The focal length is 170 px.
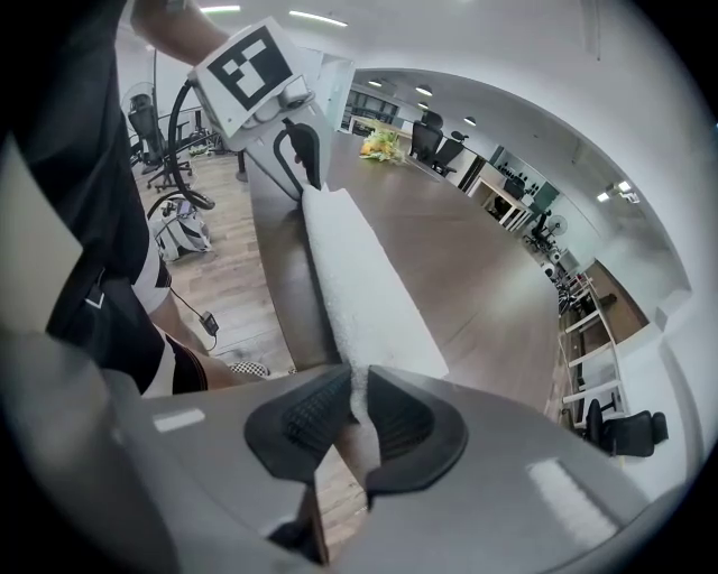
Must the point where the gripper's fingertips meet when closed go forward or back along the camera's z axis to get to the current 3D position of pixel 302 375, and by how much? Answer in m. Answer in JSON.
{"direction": "back", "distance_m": 0.022}

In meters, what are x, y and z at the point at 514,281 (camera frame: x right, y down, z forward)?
(0.327, -0.002, 0.294)

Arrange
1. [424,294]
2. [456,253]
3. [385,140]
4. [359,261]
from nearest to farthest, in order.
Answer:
[359,261]
[424,294]
[456,253]
[385,140]

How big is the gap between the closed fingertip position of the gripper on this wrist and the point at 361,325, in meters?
0.031

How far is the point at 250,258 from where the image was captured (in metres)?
1.016

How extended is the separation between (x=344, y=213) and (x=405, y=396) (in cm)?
20.9

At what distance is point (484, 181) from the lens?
214.0 centimetres

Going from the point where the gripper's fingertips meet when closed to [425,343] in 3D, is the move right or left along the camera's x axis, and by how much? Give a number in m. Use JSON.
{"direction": "right", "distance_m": 0.062}

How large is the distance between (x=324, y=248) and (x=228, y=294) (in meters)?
1.005

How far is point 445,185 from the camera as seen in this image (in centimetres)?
57.5

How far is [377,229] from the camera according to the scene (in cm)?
24.1

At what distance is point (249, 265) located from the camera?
0.987 m

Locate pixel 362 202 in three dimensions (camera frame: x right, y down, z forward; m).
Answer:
(0.000, -0.142, 0.281)

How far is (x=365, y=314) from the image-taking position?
5.34 inches

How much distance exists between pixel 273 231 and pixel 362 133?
4.281 m

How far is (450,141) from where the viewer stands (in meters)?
2.037

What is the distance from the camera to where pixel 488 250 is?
33.6 cm

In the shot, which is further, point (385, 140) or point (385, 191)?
point (385, 140)

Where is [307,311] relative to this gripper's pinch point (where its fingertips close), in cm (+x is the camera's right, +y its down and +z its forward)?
(-3.9, -2.9, 3.2)

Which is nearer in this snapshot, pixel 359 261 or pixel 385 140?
pixel 359 261

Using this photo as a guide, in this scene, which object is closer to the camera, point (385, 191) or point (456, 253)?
point (456, 253)

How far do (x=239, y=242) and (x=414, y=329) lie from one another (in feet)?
4.453

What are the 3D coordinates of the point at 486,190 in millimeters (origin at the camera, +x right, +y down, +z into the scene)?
(2315, -1739, 2523)

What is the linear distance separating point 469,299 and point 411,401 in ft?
0.626

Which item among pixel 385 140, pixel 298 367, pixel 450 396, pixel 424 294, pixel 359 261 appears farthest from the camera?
pixel 385 140

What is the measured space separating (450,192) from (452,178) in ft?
8.662

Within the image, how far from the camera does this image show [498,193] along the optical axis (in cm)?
206.3
